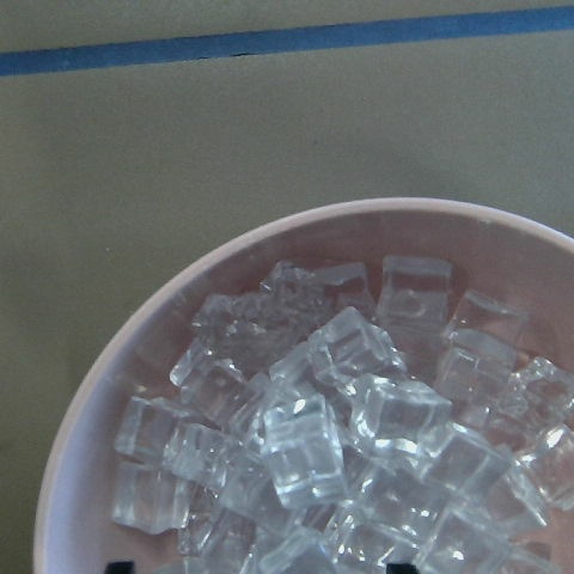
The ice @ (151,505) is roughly 3 centimeters across.
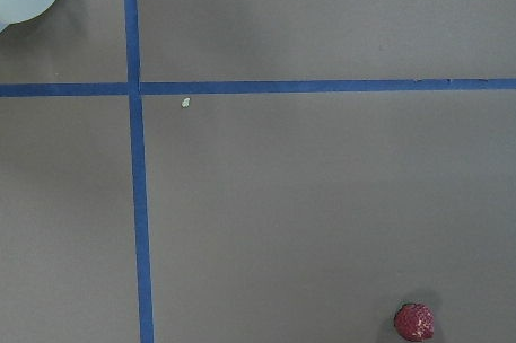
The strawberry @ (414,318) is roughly 3 centimeters across.
